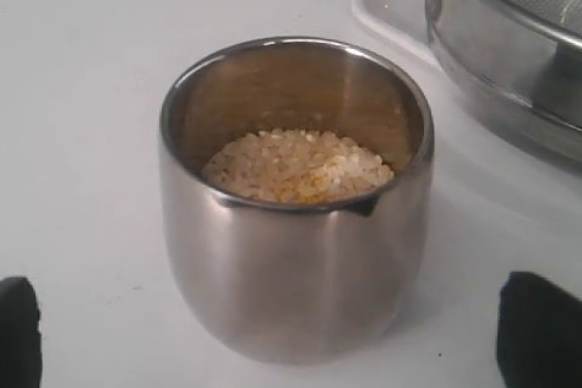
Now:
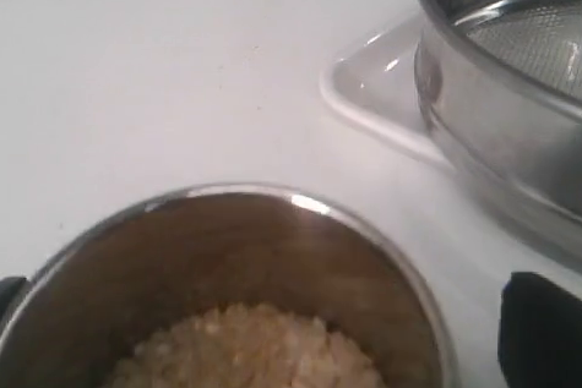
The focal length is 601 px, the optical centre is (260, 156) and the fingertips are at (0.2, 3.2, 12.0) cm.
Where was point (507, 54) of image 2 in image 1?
out of view
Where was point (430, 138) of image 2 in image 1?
[429, 48]
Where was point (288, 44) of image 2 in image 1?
out of view
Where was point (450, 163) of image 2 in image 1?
[441, 67]
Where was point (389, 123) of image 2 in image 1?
[400, 34]
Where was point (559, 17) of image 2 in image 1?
out of view
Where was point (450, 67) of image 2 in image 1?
out of view
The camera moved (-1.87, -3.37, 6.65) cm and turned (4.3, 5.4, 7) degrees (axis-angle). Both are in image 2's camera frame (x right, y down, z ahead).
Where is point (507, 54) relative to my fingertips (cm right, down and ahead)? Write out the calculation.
In image 1: out of view, so can't triangulate
Depth by eye ≈ 27.2 cm
Right of the camera = (x − centre x) × depth / focal length = (507 − 260) × 27.2 / 601 = 11.2 cm
Down from the camera = (y − centre y) × depth / focal length = (54 − 156) × 27.2 / 601 = -4.6 cm
From the fingertips = (right, down, depth) − fingertips = (11.2, -4.6, 27.2) − (0.2, 3.2, 12.0) = (11.0, -7.8, 15.2) cm
Would closing now pinch that exact spot? no
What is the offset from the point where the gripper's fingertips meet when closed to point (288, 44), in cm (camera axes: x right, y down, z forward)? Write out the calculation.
In image 1: out of view, so can't triangulate
Depth by eye ≈ 31.1 cm
Right of the camera = (x − centre x) × depth / focal length = (288 − 260) × 31.1 / 601 = 1.4 cm
Down from the camera = (y − centre y) × depth / focal length = (44 − 156) × 31.1 / 601 = -5.8 cm
From the fingertips = (right, down, depth) − fingertips = (1.4, -5.8, 31.1) − (0.2, 3.2, 12.0) = (1.2, -9.0, 19.1) cm
Would closing now pinch that exact spot? no
